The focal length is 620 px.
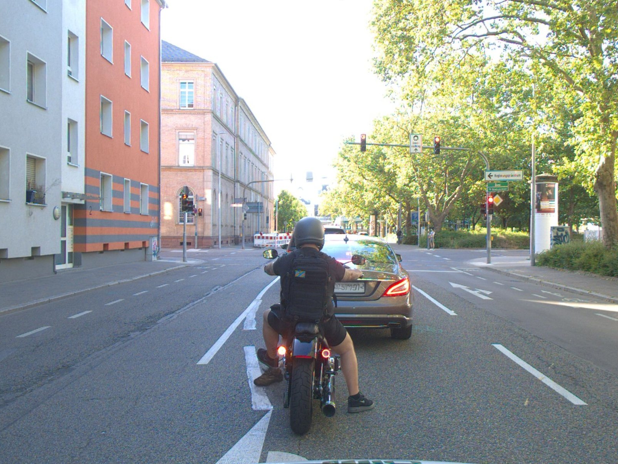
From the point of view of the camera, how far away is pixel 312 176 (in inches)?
2045

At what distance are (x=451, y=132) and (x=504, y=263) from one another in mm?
22020

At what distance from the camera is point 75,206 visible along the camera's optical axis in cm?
2234

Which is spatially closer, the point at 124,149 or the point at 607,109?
the point at 607,109

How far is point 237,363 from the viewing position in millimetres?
7339

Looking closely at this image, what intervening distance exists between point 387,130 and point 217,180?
14.7 metres

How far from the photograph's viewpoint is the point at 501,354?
7715 mm

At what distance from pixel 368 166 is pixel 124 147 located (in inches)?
1849

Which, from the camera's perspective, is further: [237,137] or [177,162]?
[237,137]

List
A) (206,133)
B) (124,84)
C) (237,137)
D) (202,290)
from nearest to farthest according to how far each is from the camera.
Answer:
1. (202,290)
2. (124,84)
3. (206,133)
4. (237,137)

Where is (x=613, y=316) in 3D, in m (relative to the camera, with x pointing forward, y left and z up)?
(11.49, -5.74, -1.52)

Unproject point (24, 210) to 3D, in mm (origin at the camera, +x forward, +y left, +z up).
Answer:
(17674, 7883, 576)

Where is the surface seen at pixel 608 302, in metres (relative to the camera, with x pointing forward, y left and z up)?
(14.23, -6.97, -1.56)

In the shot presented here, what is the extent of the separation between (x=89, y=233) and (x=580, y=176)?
17.3 meters

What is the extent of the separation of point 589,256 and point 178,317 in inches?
601

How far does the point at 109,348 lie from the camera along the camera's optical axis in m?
8.53

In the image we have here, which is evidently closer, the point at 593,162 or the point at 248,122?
the point at 593,162

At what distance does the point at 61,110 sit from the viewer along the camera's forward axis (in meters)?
20.1

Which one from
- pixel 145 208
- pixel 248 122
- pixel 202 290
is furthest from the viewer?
pixel 248 122

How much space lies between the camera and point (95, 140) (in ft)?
75.6

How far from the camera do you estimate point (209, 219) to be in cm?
4851

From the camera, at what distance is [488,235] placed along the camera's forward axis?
49973 mm

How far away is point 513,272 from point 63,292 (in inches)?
613
